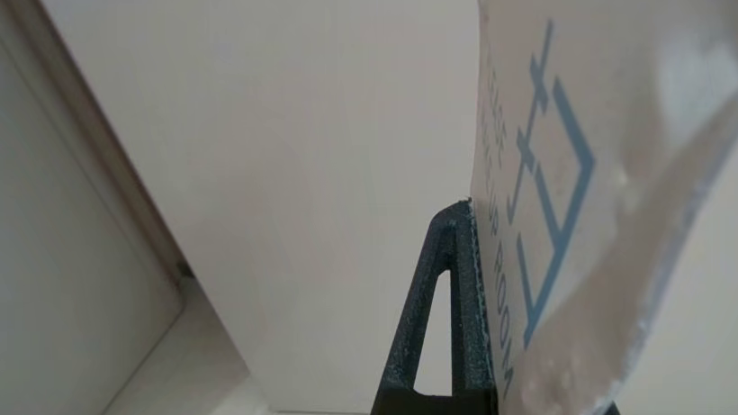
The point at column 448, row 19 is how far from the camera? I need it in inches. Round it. 17 in
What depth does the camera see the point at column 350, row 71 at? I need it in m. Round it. 0.48 m
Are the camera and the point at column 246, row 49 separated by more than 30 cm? yes
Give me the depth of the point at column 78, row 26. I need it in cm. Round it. 49 cm
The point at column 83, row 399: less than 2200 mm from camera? yes
